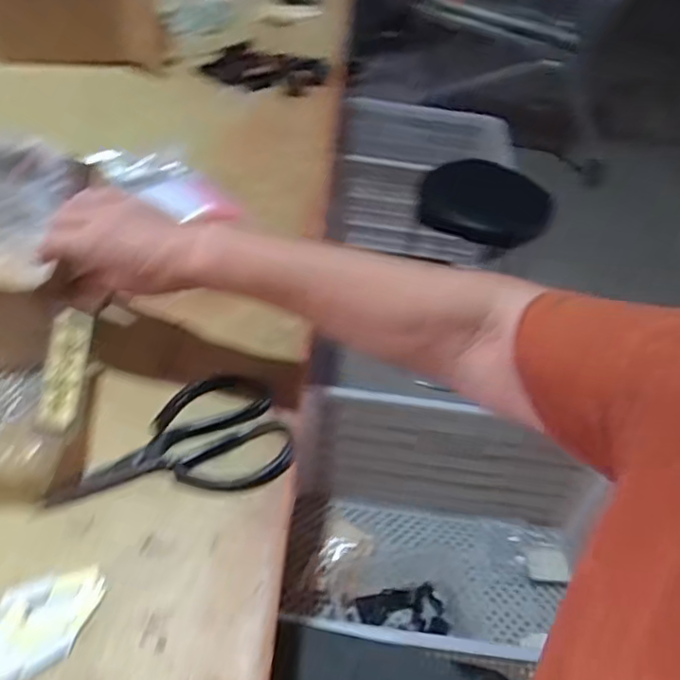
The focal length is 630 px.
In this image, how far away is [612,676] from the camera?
12.01 inches

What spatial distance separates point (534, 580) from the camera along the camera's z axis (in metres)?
1.203

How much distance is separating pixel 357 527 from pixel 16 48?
1.034 metres

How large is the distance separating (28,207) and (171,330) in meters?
0.181

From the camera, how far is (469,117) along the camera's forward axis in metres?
2.179

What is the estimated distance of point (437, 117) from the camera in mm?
2139

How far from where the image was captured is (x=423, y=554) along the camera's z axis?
1207 mm

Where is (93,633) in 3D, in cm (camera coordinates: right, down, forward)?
(-14.9, 17.7, 38.1)

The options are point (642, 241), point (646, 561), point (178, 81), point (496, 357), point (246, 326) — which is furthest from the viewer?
point (642, 241)

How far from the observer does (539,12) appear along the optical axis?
245.8 centimetres

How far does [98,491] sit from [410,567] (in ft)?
2.798

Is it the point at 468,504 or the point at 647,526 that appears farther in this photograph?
the point at 468,504

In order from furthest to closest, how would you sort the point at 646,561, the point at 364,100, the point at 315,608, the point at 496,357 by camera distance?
the point at 364,100 > the point at 315,608 > the point at 496,357 > the point at 646,561

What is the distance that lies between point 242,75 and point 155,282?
0.684 meters

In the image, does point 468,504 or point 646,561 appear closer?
point 646,561

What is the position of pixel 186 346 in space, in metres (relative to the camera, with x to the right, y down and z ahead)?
(-0.143, 0.006, 0.586)

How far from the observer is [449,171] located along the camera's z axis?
141.1cm

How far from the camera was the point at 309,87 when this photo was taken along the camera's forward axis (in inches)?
40.35

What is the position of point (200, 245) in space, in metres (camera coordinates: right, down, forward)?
(-0.107, -0.072, 0.481)

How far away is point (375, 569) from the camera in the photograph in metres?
1.161

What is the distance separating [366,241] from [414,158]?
0.439 meters

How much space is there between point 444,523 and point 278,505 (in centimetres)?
90.7

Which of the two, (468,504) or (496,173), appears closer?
(468,504)
